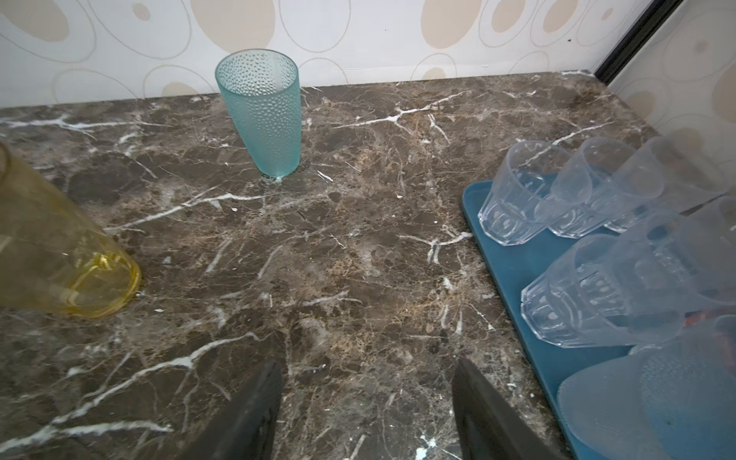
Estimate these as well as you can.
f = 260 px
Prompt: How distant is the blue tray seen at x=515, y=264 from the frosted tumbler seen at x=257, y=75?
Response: Just about 14.2in.

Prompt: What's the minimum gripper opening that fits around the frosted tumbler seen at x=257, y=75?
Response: Something like 2.8in.

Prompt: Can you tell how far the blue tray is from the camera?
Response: I'd say 12.1in.

